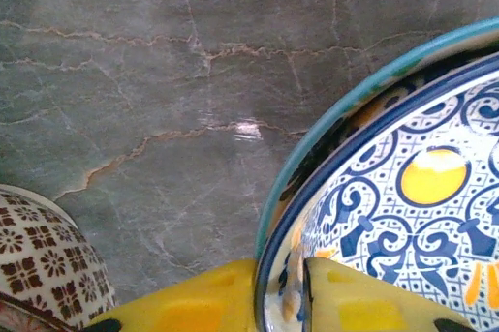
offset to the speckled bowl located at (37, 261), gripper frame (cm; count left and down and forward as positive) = [6.4, -0.1, 0.3]
